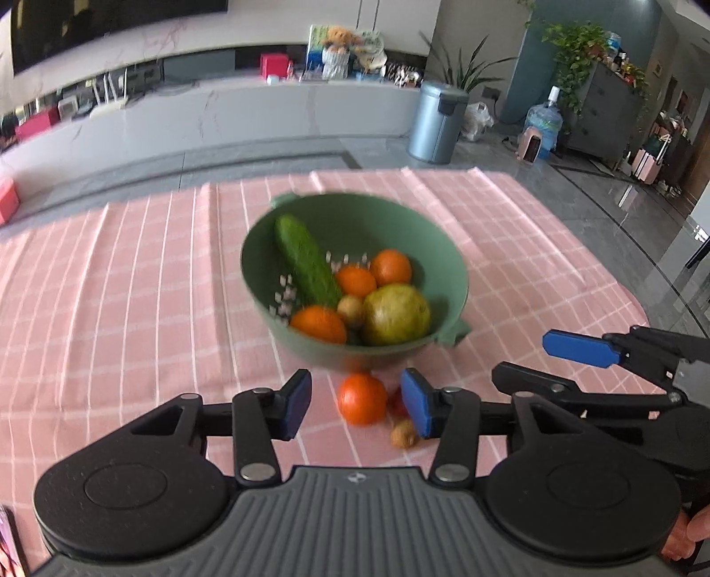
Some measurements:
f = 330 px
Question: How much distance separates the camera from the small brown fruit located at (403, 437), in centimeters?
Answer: 23.5

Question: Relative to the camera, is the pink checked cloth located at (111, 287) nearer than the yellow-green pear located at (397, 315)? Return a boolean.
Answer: False

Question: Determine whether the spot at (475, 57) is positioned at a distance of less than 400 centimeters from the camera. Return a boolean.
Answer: True

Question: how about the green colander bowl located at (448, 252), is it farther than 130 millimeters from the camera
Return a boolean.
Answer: True

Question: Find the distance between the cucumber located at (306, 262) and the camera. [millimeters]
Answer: 286

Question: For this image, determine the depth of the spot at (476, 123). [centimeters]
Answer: 178.9

